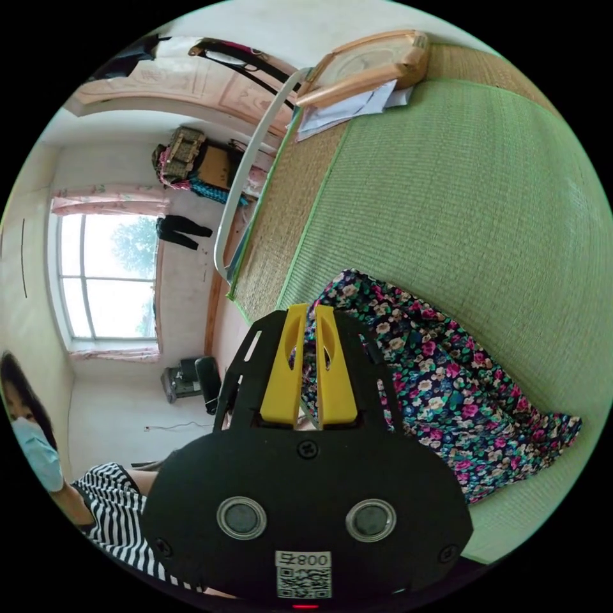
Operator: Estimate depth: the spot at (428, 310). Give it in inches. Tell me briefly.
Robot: I'd say 7.1 inches.
